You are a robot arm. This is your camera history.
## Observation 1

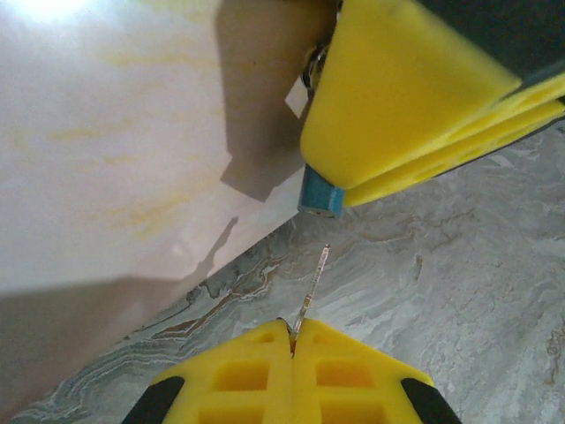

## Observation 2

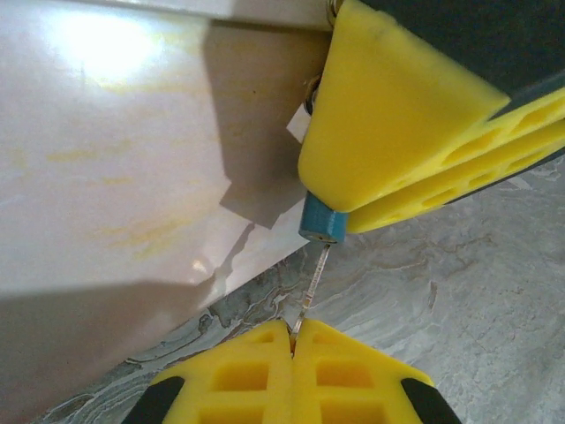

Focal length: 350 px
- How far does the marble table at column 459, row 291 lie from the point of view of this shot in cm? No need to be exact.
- About 25 centimetres
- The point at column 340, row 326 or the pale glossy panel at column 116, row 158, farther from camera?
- The point at column 340, row 326
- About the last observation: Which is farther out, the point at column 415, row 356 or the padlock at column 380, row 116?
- The point at column 415, row 356
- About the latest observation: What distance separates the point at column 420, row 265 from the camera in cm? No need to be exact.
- About 26 centimetres
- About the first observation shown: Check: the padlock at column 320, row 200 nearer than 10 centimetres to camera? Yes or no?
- Yes
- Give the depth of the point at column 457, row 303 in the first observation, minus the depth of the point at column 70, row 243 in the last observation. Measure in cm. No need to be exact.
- 17 centimetres
